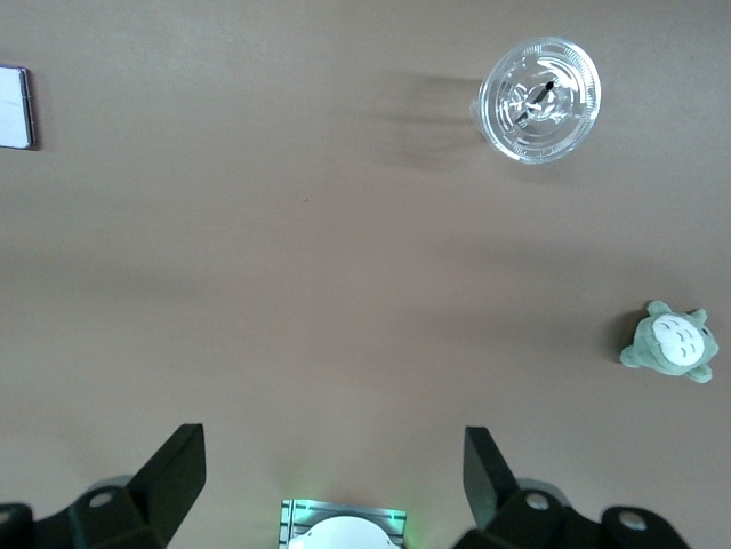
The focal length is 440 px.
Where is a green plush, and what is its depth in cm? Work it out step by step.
Pixel: (674, 342)
Edges: (664, 373), (678, 313)
Size in pixels = √((678 - 664)² + (373 - 313)²) = 62 px
Real size ≈ 7.6 cm
Depth = focal length × real size / size in pixels = 440 × 7.6 / 62 = 53.9 cm
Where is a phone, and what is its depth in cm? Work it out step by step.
Pixel: (21, 113)
Edges: (17, 68), (17, 148)
Size in pixels = 148 - 68 = 80 px
Real size ≈ 8.6 cm
Depth = focal length × real size / size in pixels = 440 × 8.6 / 80 = 47.3 cm
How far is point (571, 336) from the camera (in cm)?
58.8
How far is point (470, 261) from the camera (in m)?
0.557
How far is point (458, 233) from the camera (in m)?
0.547
